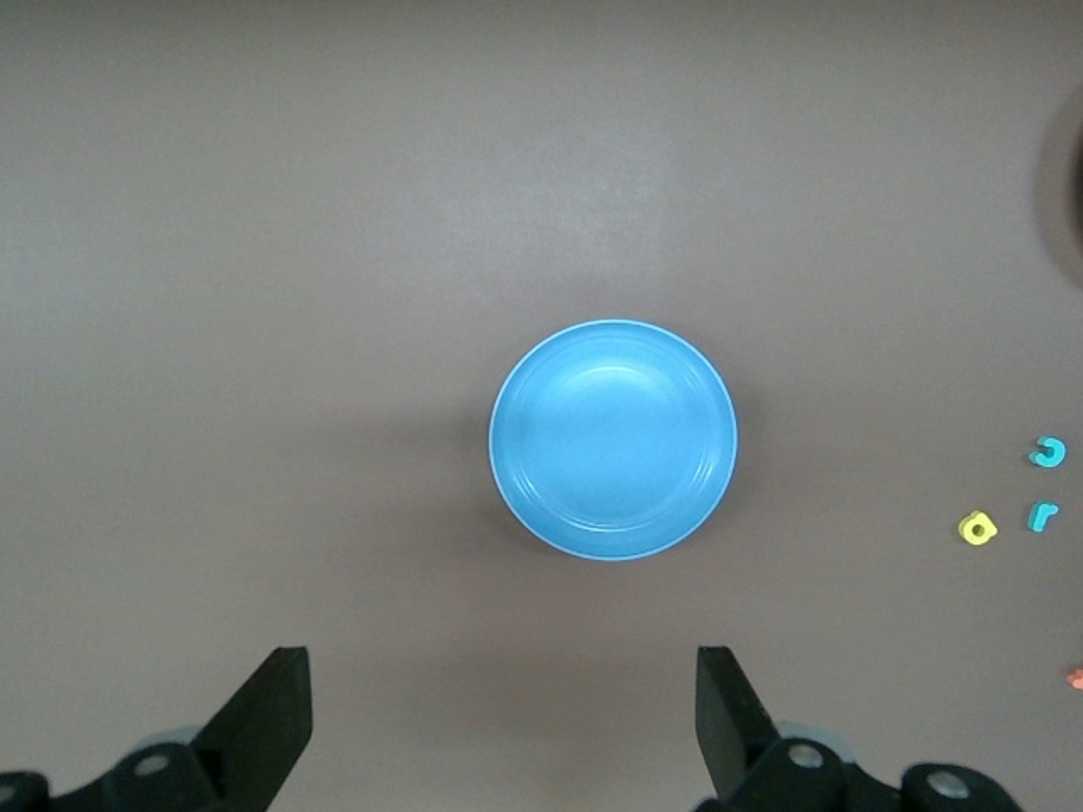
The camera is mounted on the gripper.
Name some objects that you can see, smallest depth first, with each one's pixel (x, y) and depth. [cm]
- blue letter: [1053, 450]; 53.7 cm
- blue plate: [613, 438]; 54.4 cm
- blue letter: [1039, 515]; 54.7 cm
- yellow letter: [975, 528]; 55.5 cm

